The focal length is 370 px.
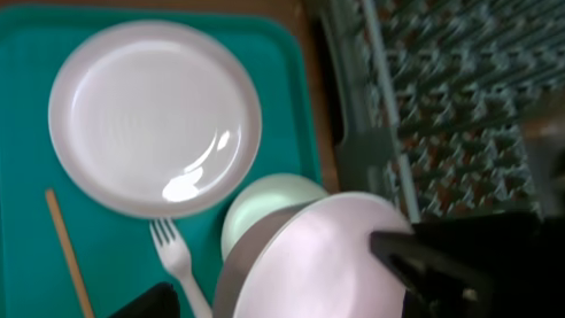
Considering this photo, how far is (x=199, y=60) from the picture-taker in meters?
0.38

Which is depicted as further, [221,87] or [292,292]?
[221,87]

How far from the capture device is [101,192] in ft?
1.08

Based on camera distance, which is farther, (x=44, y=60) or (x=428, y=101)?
(x=428, y=101)

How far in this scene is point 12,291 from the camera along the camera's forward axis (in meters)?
0.30

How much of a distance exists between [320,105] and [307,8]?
118 millimetres

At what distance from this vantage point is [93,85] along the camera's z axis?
34.7 cm

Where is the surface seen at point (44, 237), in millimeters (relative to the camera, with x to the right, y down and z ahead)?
(-202, 66, 318)

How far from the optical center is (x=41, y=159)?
0.33 m

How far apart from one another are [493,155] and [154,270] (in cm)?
42.6

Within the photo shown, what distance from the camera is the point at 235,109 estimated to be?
15.30 inches

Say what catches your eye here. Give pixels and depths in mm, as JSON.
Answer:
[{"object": "plastic fork", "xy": [182, 265], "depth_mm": 342}]

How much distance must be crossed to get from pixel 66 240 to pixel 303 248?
9.01 inches

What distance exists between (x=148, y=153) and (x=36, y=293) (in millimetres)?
148

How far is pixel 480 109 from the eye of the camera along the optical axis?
0.49 meters

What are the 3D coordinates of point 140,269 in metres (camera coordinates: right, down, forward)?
(-0.128, 0.100, 0.336)

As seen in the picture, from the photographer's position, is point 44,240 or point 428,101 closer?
point 44,240

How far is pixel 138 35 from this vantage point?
14.20 inches
